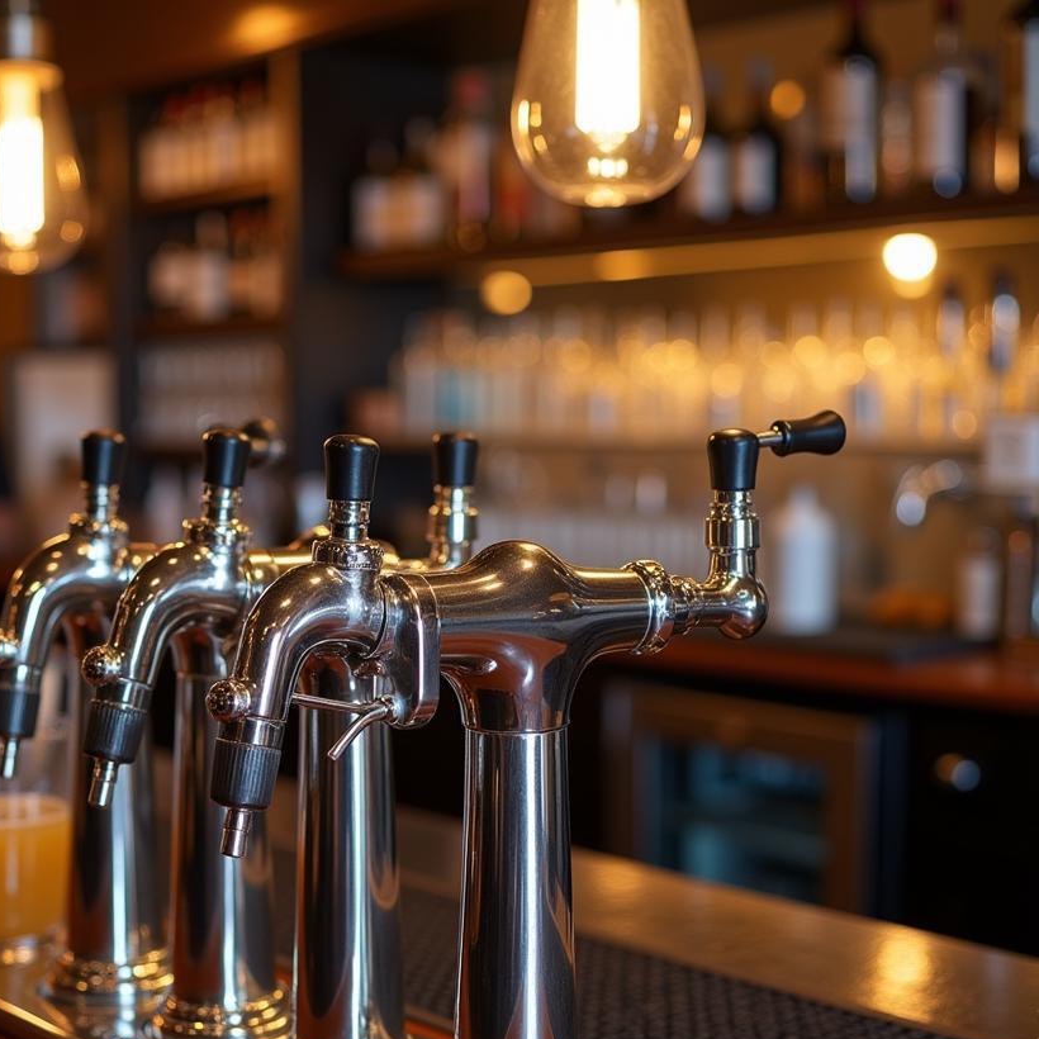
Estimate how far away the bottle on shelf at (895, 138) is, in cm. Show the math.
Edge pixels: (898, 79), (897, 196)
Real size ≈ 21.1 cm
Size in pixels = sqrt((898 - 897)^2 + (196 - 79)^2) = 117 px
Focal length ≈ 1780 px
Distance from the camera = focal length * real size / size in pixels = 1780 * 21.1 / 117 = 321.0 cm
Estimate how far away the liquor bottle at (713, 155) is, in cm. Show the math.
Edge pixels: (708, 82), (708, 223)
Real size ≈ 27.5 cm
Size in pixels = 223 - 82 = 141 px
Distance from the camera = focal length * real size / size in pixels = 1780 * 27.5 / 141 = 347.2 cm
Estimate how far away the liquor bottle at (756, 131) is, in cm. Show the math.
Edge pixels: (760, 65), (756, 216)
Real size ≈ 29.1 cm
Size in pixels = sqrt((760 - 756)^2 + (216 - 65)^2) = 151 px
Distance from the camera = focal length * real size / size in pixels = 1780 * 29.1 / 151 = 343.0 cm
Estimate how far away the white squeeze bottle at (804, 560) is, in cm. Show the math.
Edge pixels: (805, 486), (804, 635)
Real size ≈ 28.6 cm
Size in pixels = sqrt((805 - 804)^2 + (635 - 486)^2) = 149 px
Distance from the camera = focal length * real size / size in pixels = 1780 * 28.6 / 149 = 341.7 cm
